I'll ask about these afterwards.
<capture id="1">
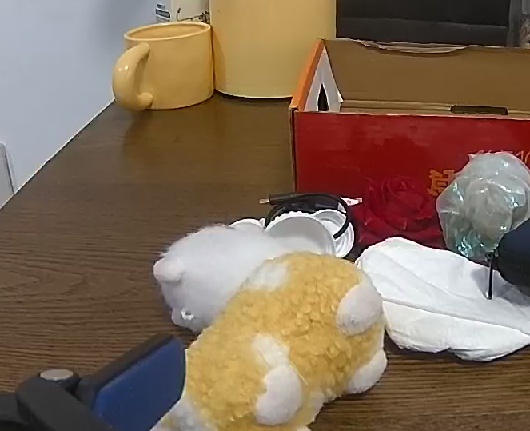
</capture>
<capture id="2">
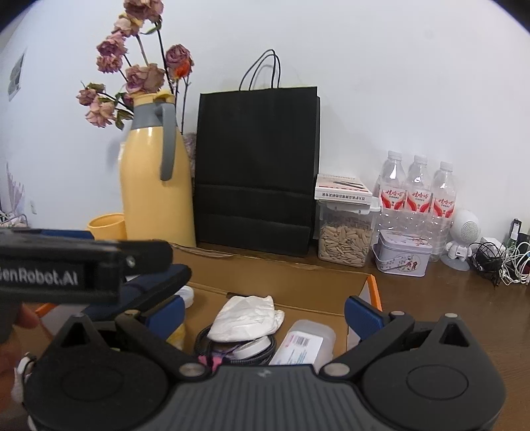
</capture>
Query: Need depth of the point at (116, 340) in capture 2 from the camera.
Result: 7.4 centimetres
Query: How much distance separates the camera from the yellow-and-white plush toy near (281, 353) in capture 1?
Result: 21.1 centimetres
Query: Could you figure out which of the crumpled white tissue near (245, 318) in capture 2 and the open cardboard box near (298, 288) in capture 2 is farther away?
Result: the open cardboard box
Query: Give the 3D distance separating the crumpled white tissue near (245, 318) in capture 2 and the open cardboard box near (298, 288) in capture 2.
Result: 8.9 centimetres
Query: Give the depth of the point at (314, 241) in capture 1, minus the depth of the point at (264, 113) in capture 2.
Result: -10.3 centimetres
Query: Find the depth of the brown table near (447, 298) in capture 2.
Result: 34.1 centimetres
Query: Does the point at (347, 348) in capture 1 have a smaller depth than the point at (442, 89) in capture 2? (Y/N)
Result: Y
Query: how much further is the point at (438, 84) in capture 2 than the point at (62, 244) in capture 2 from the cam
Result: 30.4 centimetres
